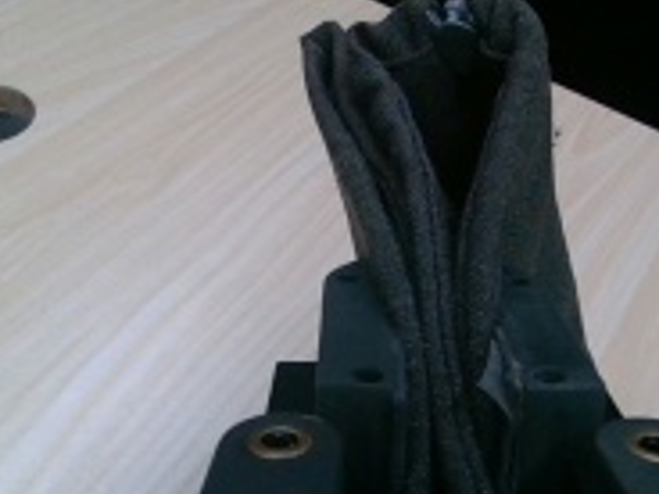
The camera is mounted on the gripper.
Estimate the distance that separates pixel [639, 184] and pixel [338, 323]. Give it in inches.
15.1 inches

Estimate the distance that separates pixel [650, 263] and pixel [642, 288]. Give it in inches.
0.8 inches

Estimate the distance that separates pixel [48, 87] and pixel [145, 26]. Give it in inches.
3.2 inches

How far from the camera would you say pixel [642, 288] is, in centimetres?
37.8 centimetres

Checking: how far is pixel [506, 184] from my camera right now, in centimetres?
11.0 centimetres

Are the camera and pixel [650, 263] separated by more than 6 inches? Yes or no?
yes

